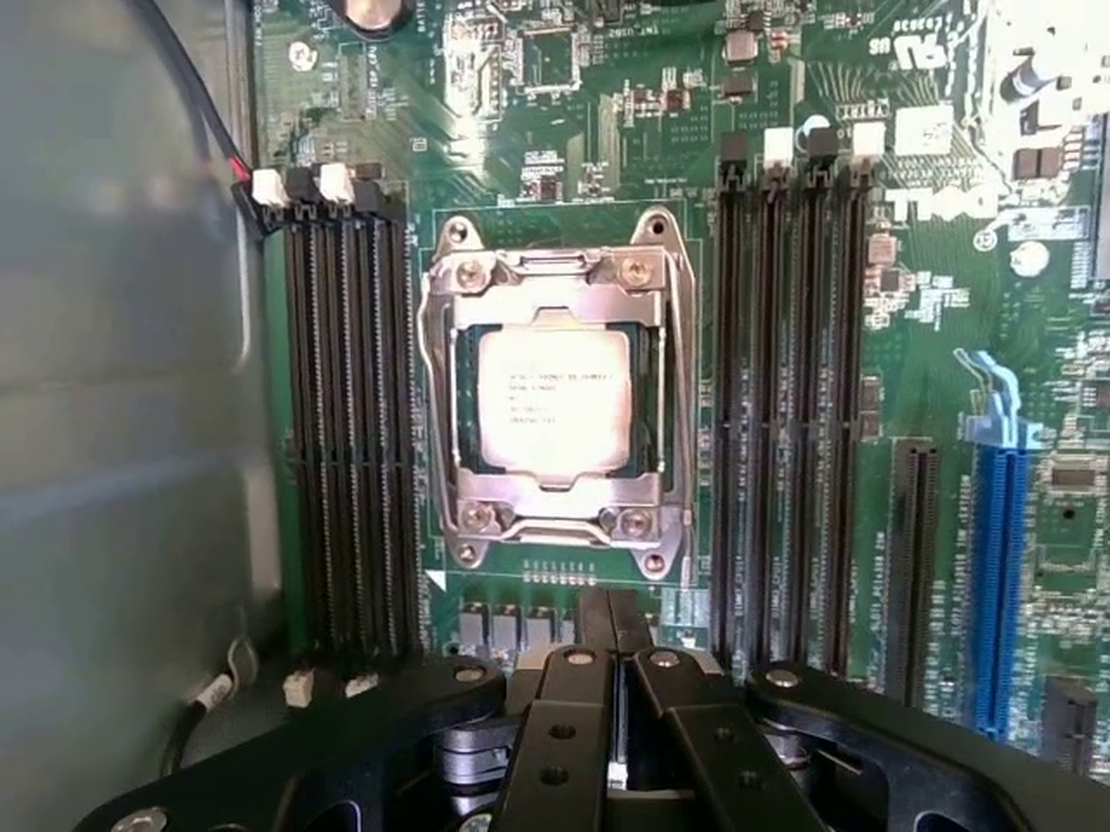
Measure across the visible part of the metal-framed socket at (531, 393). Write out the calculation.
Actual size ≈ 7.8 cm
Edges: (429, 393), (696, 393)
Size in pixels = 696 − 429 = 267 px
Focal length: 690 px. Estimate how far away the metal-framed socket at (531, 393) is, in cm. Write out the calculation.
Depth = focal length × actual size / size in pixels = 690 × 7.8 / 267 = 20.2 cm
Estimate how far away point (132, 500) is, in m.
0.167
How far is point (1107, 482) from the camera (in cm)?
17.5
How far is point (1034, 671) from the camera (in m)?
0.184
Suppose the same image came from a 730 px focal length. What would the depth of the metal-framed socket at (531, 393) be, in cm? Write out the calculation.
Depth = focal length × actual size / size in pixels = 730 × 7.8 / 267 = 21.3 cm
